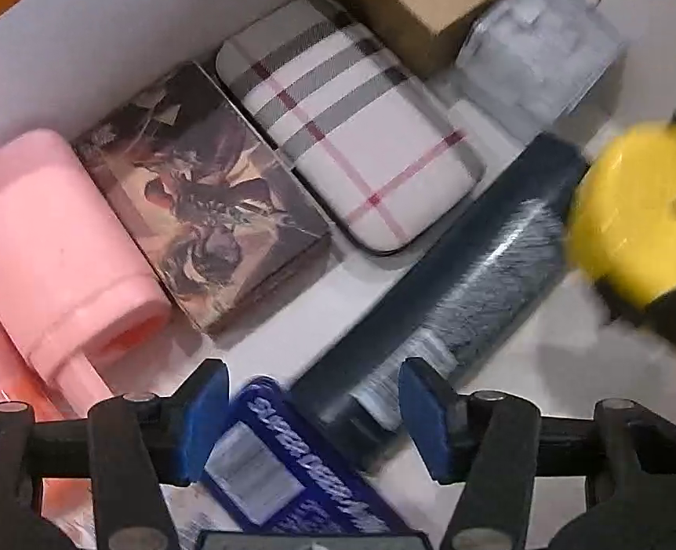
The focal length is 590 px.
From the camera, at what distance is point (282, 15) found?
0.208m

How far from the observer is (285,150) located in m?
0.200

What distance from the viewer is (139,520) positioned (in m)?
0.066

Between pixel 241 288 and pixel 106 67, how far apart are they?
8.5 cm

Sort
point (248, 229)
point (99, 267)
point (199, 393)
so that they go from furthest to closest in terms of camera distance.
point (248, 229) → point (99, 267) → point (199, 393)

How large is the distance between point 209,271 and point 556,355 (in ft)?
0.418

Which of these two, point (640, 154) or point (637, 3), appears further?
point (637, 3)

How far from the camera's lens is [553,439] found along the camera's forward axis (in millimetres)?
92

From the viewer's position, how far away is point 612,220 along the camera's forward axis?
0.112 metres

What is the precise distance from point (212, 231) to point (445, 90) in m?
0.107

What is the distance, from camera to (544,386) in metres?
0.205

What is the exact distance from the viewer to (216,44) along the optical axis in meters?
0.205

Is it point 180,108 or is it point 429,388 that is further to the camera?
point 180,108

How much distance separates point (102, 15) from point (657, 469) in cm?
17.6

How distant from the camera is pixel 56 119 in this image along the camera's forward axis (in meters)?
0.176

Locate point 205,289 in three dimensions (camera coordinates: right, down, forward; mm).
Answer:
(-42, 5, 184)

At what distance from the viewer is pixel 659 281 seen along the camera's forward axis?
107 mm

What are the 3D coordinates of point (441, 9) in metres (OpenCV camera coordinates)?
(0.036, -0.090, 0.185)

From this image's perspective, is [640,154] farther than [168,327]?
No

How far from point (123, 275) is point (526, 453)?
125 millimetres

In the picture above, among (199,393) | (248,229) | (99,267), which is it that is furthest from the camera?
(248,229)

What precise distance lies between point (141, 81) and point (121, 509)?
165mm

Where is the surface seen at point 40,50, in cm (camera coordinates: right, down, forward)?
(-8.5, -6.3, 14.4)
